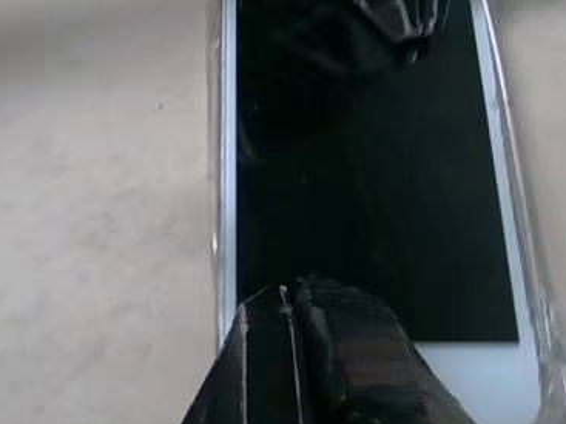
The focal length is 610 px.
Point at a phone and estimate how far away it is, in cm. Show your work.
Location: (377, 184)
Edge pixels: (216, 168), (517, 165)
Span in pixels = sqrt((517 - 216)**2 + (168 - 165)**2) = 301 px
True span ~ 6.0 cm
Distance = focal length * true span / span in pixels = 610 * 6.0 / 301 = 12.2 cm
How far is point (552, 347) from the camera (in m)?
0.114
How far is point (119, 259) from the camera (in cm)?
11.9
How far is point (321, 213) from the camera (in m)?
0.115
